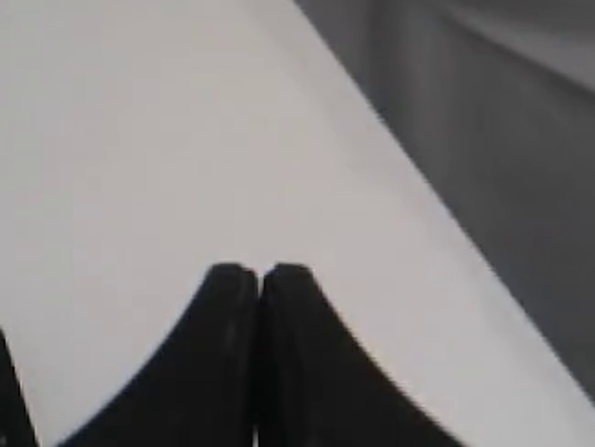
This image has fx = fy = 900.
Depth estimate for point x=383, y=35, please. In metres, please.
Maybe 1.294 metres.
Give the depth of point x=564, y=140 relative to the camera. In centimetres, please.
111.1 centimetres.
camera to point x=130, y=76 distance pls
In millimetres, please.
Its depth is about 747 millimetres.
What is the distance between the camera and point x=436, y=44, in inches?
Around 47.9 inches.
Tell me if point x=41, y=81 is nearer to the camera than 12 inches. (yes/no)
no
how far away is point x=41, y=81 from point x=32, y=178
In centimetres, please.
Approximately 10.2 centimetres.
